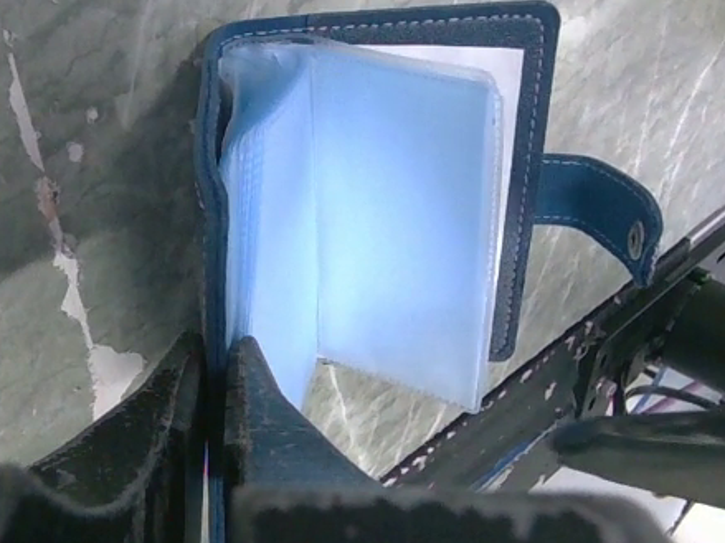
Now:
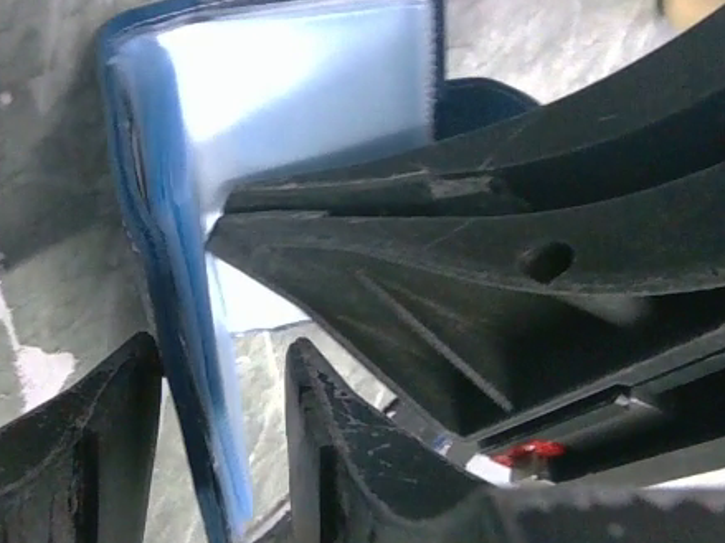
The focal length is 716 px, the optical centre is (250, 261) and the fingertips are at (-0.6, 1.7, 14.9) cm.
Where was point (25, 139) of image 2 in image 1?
[109, 152]
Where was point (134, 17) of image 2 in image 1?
[240, 29]
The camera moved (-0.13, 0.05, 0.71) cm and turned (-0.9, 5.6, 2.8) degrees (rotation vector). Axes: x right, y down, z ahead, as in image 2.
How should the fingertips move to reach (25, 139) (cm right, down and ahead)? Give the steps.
Match in image 1: (109, 152)
Lens distortion: small
Without the rotation = (109, 152) rotated by (0.9, -5.6, -2.8) degrees = (29, 147)
Shift in y = 147 - 139 = 8 px, too small to triangulate
Estimated depth ≈ 15.1 cm
Right of the camera = (x - centre x) × depth / focal length = (25 - 250) × 15.1 / 716 = -4.7 cm
Down from the camera = (y - centre y) × depth / focal length = (139 - 261) × 15.1 / 716 = -2.6 cm
Offset = (right, down, depth) - fingertips = (-4.7, -2.6, 15.1) - (-0.6, 1.7, 14.9) = (-4.1, -4.3, 0.2) cm
Would the fingertips close on that exact spot? no
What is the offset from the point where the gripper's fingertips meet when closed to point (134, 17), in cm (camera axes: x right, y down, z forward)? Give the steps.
Match in image 1: (240, 29)
Lens distortion: too large to triangulate
Estimated depth ≈ 15.3 cm
Right of the camera = (x - centre x) × depth / focal length = (134 - 250) × 15.3 / 716 = -2.5 cm
Down from the camera = (y - centre y) × depth / focal length = (17 - 261) × 15.3 / 716 = -5.2 cm
Offset = (right, down, depth) - fingertips = (-2.5, -5.2, 15.3) - (-0.6, 1.7, 14.9) = (-1.9, -6.9, 0.4) cm
Would the fingertips close on that exact spot? no
